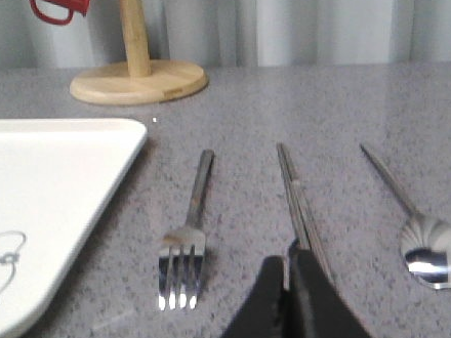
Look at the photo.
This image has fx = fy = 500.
Does the spoon lie closer than 10 in to the tips of the claw? Answer: yes
I want to know the distance between the gripper fingertips and the tray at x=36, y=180. [inches] Answer: 12.1 in
